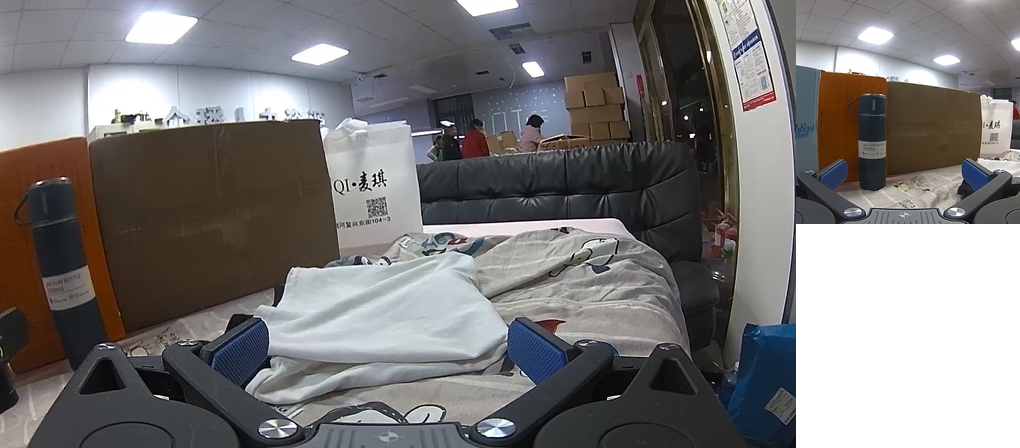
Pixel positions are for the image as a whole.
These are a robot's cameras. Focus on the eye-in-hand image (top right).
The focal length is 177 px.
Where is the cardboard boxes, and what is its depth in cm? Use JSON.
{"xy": [933, 125], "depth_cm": 54.2}
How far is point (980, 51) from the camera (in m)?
3.73
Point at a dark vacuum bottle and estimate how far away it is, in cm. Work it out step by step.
Position in the image: (872, 141)
Endpoints: (858, 142), (885, 142)
Apparent size = 885 − 858 = 27 px
True size ≈ 6.0 cm
Depth = focal length × true size ÷ apparent size = 177 × 6.0 ÷ 27 = 39.3 cm
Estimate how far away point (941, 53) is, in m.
4.07
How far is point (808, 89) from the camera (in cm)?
31.3
